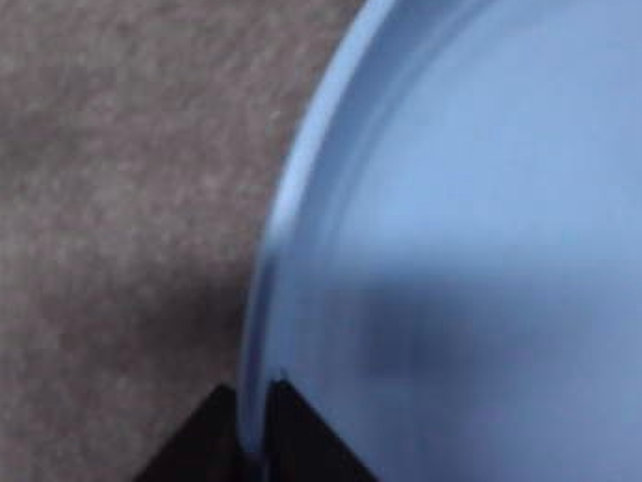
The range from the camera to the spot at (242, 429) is 4.4in.
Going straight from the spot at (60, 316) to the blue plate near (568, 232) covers 3.2in.
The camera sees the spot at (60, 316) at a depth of 5.4in.
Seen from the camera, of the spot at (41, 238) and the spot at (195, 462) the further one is the spot at (41, 238).
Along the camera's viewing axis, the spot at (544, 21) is 4.9in out.
